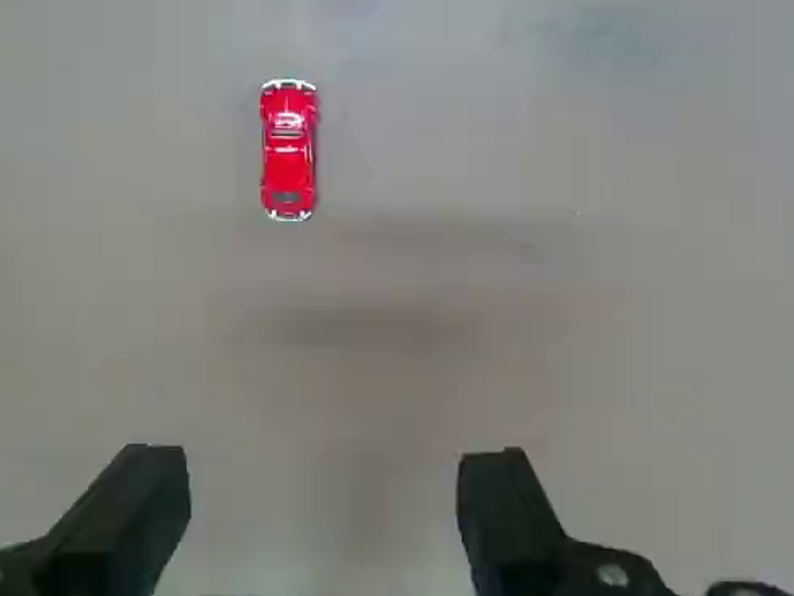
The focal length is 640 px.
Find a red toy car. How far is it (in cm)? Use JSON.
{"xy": [288, 149], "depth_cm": 51.2}
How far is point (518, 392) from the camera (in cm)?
59.7
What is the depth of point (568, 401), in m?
0.60
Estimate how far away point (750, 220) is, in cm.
55.6
